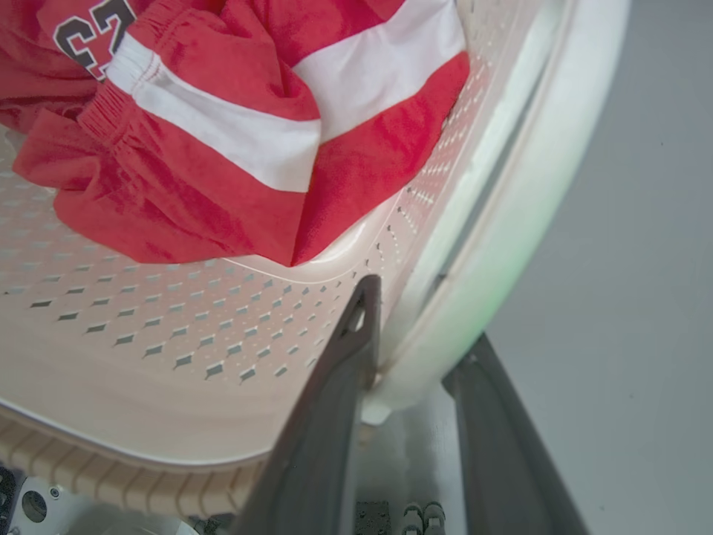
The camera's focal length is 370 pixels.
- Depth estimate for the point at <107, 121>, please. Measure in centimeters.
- 20.7cm.
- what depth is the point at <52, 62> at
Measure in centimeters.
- 20.2cm.
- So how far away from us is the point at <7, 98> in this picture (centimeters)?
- 20.9cm.
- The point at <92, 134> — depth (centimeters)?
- 21.2cm.
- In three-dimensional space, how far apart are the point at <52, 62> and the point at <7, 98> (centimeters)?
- 3.4cm.
